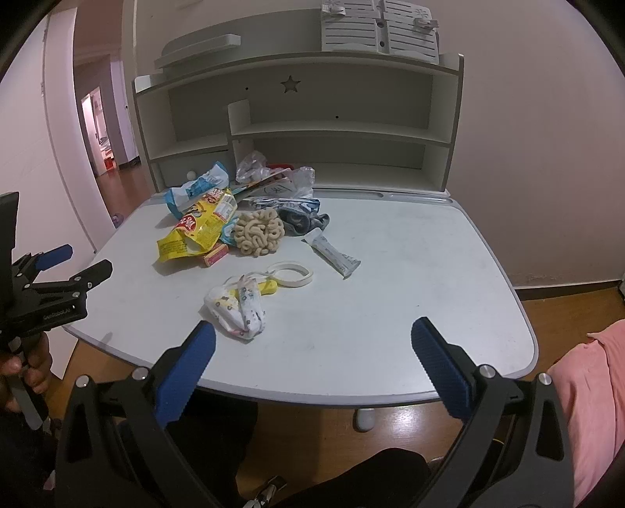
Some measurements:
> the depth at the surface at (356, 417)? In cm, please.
That's 68.0cm.
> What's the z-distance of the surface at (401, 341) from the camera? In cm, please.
It's about 23.2cm away.
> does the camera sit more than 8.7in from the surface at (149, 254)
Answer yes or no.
yes
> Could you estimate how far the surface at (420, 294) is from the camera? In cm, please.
28.0cm or so.
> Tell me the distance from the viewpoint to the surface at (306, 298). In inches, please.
The surface at (306, 298) sits about 11.1in away.
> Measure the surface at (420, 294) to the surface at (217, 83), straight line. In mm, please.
They're about 668mm apart.
